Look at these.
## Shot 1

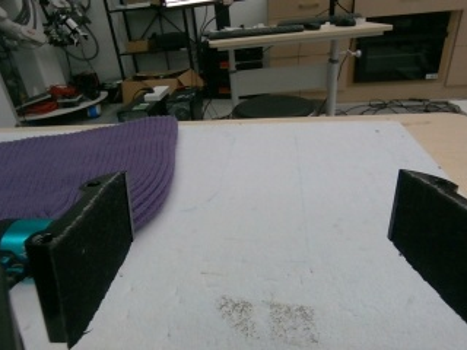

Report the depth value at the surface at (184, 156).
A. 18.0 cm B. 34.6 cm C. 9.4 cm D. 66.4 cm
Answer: B. 34.6 cm
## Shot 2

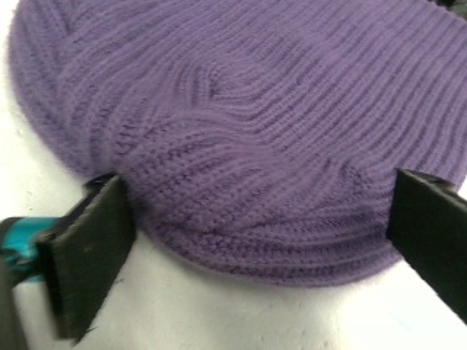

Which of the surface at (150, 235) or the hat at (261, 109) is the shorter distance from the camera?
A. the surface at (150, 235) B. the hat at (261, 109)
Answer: A. the surface at (150, 235)
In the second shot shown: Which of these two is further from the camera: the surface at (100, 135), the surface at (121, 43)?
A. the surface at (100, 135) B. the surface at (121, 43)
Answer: B. the surface at (121, 43)
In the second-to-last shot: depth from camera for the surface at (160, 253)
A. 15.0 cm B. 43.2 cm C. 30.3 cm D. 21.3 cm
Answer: D. 21.3 cm
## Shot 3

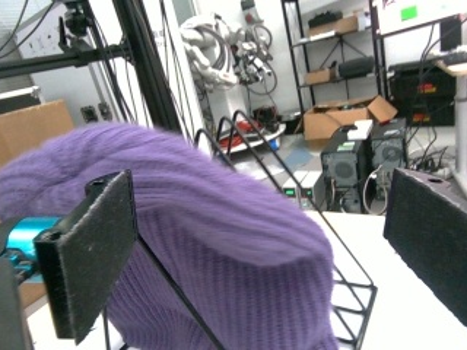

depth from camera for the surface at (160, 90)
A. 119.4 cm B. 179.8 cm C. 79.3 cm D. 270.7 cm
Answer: A. 119.4 cm
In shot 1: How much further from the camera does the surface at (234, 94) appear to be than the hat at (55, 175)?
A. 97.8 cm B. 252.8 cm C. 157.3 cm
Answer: C. 157.3 cm
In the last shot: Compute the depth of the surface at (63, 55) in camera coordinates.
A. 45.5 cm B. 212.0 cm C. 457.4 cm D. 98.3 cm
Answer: D. 98.3 cm
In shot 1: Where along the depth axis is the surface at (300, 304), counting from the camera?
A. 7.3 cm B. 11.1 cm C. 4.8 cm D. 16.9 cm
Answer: D. 16.9 cm
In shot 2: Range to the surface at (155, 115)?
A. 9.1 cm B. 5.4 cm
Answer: A. 9.1 cm
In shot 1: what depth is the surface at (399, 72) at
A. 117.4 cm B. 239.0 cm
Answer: B. 239.0 cm
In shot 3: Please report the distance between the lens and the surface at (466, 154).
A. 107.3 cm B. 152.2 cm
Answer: B. 152.2 cm
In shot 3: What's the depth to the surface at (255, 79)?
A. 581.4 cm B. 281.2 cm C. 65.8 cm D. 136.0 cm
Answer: B. 281.2 cm
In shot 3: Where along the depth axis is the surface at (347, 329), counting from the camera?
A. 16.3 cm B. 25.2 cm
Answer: B. 25.2 cm
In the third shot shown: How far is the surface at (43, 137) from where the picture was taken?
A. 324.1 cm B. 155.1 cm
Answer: B. 155.1 cm
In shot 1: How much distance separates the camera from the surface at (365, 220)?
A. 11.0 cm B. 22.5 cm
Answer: B. 22.5 cm
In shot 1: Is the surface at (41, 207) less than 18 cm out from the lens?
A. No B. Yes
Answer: A. No
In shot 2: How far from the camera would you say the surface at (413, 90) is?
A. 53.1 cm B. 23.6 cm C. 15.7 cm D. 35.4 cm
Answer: C. 15.7 cm
